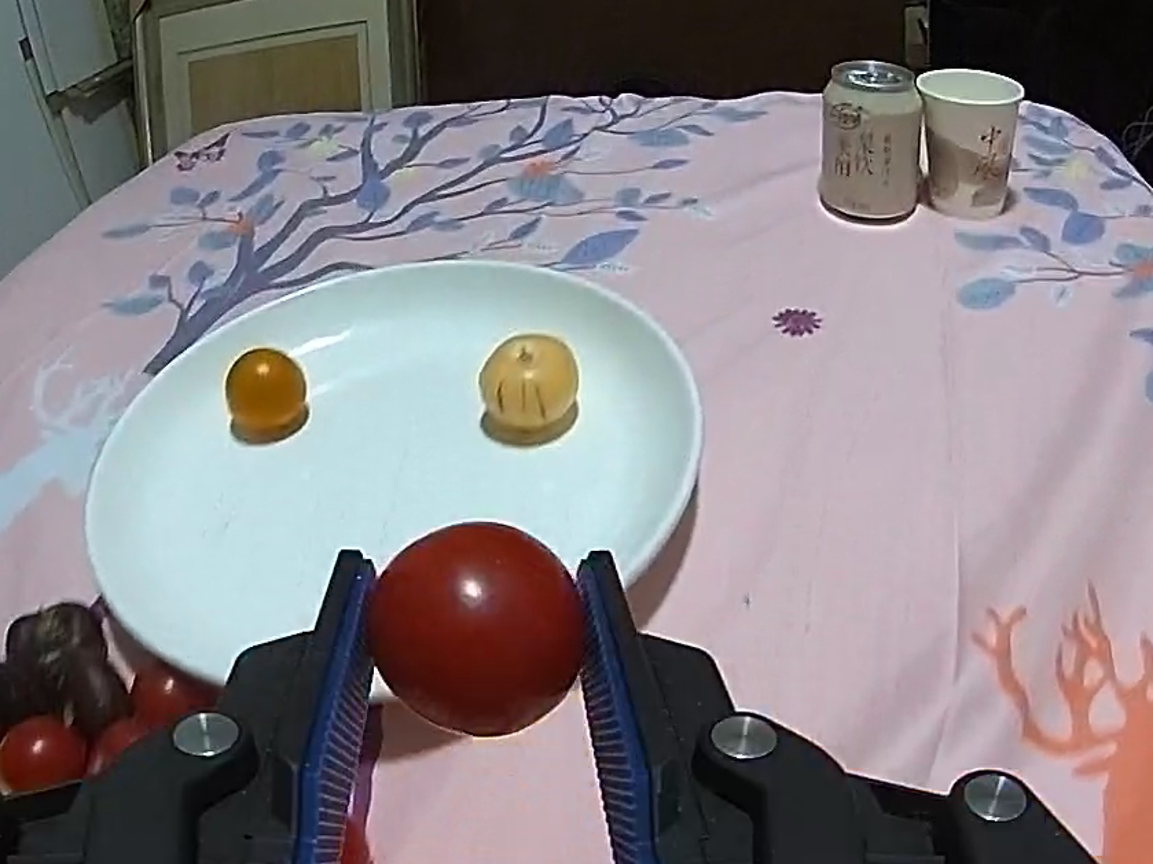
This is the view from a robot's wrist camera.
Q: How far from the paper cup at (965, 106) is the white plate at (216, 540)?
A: roughly 474 millimetres
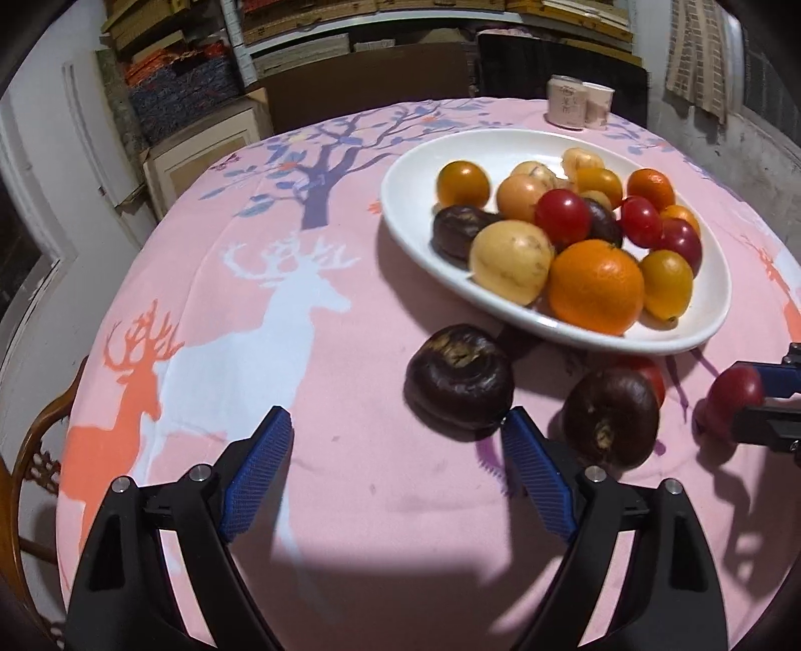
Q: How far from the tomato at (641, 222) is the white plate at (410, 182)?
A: roughly 156 millimetres
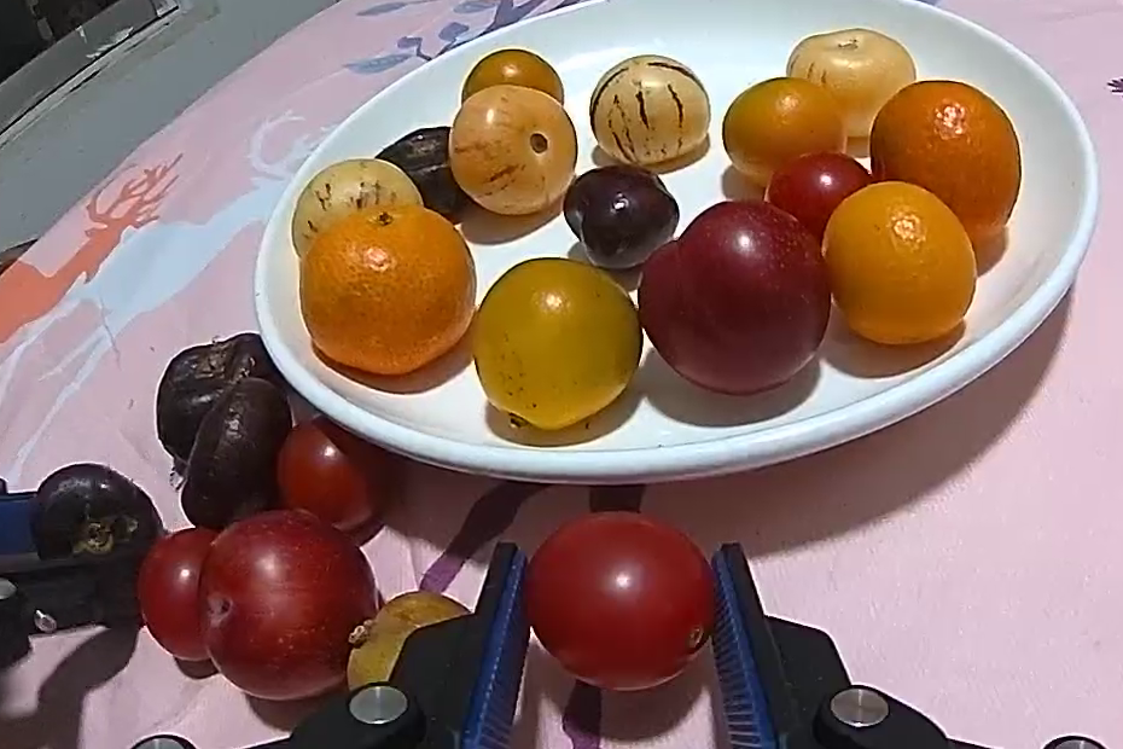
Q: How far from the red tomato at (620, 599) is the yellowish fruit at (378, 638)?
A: roughly 51 millimetres
